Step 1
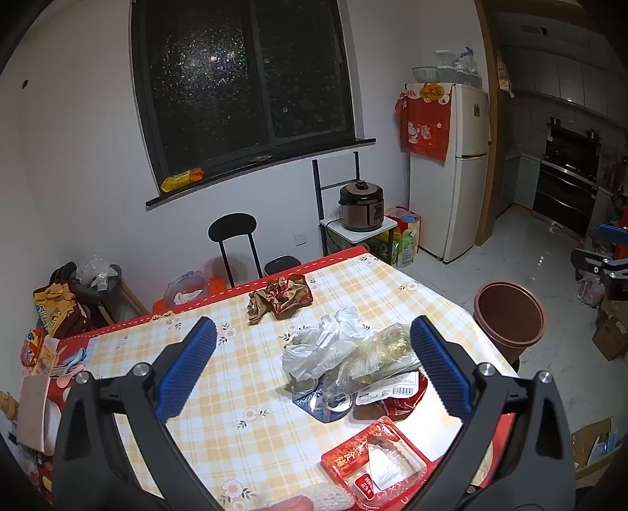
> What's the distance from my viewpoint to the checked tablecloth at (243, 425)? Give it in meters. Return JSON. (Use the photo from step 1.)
{"result_m": 0.36}
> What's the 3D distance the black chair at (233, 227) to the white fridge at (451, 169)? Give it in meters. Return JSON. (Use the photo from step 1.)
{"result_m": 1.42}
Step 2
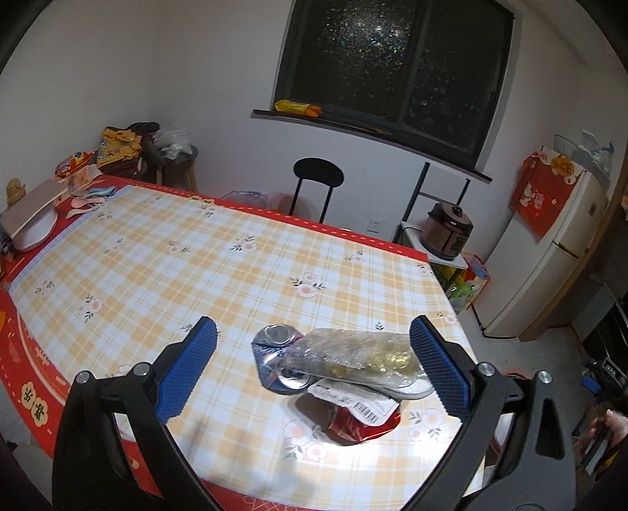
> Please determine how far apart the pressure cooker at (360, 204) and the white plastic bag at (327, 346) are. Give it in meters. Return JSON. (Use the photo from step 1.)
{"result_m": 1.11}
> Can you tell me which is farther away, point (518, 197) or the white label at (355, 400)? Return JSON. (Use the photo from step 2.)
{"result": "point (518, 197)"}
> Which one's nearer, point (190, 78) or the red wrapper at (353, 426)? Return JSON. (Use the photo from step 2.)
{"result": "red wrapper at (353, 426)"}
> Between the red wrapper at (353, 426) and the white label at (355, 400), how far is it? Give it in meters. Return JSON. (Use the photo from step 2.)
{"result_m": 0.05}
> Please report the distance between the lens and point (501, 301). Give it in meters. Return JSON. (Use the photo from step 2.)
{"result_m": 1.29}
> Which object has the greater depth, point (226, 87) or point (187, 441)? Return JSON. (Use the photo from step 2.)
{"result": "point (226, 87)"}
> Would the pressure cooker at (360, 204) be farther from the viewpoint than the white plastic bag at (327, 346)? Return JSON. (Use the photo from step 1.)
{"result": true}
